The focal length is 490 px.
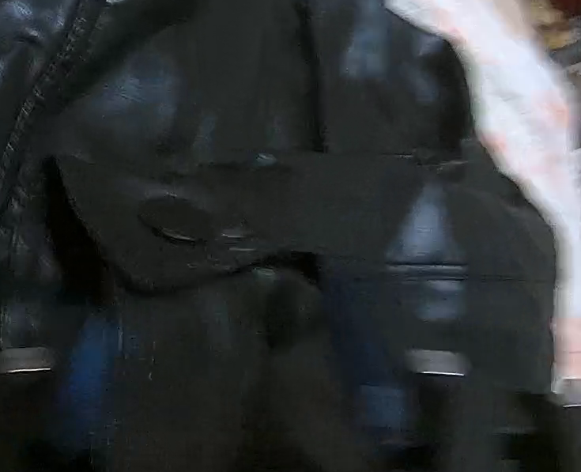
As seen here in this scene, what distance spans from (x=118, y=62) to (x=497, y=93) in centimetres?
45.6

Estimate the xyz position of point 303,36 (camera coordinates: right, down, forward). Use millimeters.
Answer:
(8, -94, 221)

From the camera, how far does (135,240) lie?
0.108 m

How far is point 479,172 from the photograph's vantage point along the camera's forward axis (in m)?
0.306

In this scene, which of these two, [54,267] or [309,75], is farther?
[309,75]

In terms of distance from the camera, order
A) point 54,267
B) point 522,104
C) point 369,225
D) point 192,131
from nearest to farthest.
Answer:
point 54,267 < point 192,131 < point 369,225 < point 522,104

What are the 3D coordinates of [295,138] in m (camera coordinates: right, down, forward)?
(0.002, -0.041, 0.206)

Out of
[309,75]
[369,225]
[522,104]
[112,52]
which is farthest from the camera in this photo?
[522,104]

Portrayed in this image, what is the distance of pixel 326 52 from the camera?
0.222 metres

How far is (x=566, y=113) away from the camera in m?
0.758

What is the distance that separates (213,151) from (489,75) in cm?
42.0

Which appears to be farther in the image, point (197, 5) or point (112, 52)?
point (197, 5)

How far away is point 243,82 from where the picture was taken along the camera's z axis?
18.5 cm

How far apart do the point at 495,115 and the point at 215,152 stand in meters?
0.389

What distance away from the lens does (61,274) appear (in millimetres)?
112

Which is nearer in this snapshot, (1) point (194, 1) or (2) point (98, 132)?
(2) point (98, 132)

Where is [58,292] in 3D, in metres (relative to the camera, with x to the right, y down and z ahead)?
(-0.056, 0.015, 0.111)

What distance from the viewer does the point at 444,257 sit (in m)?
0.238

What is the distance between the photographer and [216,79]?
0.175 m

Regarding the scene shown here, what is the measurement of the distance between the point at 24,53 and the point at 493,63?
522 millimetres

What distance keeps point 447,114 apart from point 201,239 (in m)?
0.244

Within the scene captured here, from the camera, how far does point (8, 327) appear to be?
0.334ft

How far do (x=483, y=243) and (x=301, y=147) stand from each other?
13.2 cm
